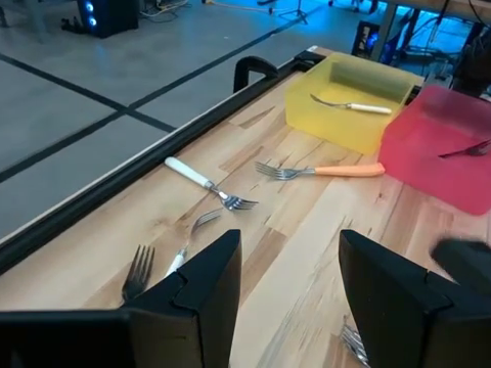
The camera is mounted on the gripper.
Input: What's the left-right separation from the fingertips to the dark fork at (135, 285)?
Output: 5.6 in to the left.
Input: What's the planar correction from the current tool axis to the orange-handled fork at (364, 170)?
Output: 5.8 in to the right and 3.6 in down.
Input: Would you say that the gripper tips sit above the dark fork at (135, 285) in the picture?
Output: Yes.
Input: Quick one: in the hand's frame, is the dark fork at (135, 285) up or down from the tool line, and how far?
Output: 6.3 in down.
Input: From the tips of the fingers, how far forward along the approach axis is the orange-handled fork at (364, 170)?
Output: Around 15.3 in.
